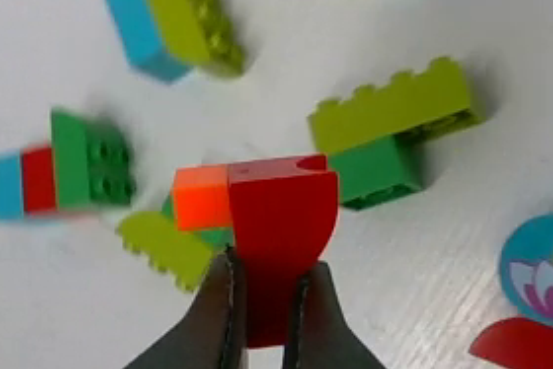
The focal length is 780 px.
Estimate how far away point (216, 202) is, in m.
0.138
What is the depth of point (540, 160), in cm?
30.3
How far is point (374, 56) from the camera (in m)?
0.334
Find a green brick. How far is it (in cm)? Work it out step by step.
Location: (89, 148)
Edges: (88, 120), (96, 207)
Span in pixels = sqrt((96 - 88)**2 + (207 - 120)**2) = 87 px
True span ~ 4.0 cm
Depth = focal length * true span / span in pixels = 780 * 4.0 / 87 = 35.9 cm
